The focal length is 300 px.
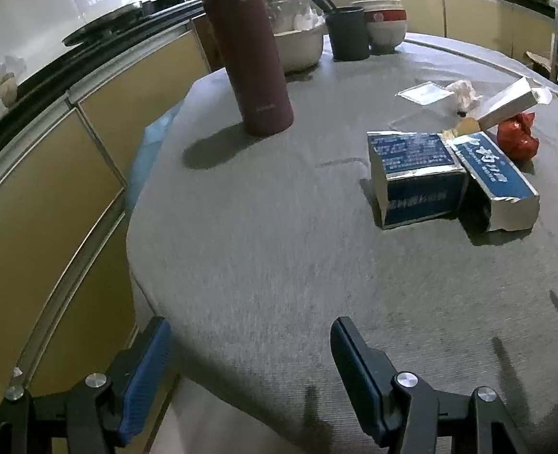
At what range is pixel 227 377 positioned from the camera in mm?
166

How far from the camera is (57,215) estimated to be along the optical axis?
1.194ft

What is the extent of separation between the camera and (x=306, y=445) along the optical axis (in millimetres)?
136

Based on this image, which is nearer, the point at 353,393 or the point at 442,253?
the point at 353,393

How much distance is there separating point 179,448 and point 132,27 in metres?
1.042

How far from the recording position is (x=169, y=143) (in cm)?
37.5

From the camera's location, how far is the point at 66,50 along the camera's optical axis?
0.726 metres

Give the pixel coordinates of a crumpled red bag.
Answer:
[516, 135]

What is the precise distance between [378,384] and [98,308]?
0.528 m

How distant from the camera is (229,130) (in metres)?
0.365

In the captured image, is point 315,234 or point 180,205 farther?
point 180,205

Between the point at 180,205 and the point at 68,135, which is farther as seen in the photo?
the point at 68,135

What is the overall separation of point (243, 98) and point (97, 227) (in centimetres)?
34.1

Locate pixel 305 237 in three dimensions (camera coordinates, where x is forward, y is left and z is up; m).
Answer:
(0.227, -0.020, -0.008)

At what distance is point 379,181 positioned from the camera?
0.221 m

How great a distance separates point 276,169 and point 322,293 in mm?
145

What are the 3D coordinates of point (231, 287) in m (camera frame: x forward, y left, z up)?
(0.208, 0.034, -0.043)

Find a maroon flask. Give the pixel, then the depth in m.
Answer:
[250, 46], 0.263 m

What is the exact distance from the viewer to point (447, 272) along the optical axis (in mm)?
183
